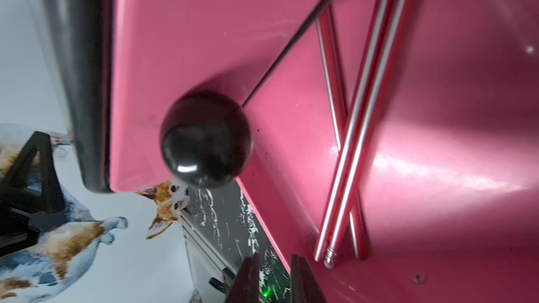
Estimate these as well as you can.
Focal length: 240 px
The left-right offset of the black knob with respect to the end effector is 21 mm to the left.
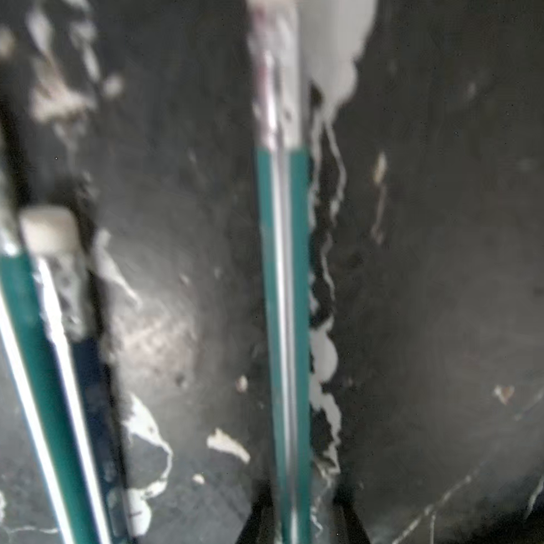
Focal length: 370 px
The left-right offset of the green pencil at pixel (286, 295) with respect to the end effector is 4 mm to the left.
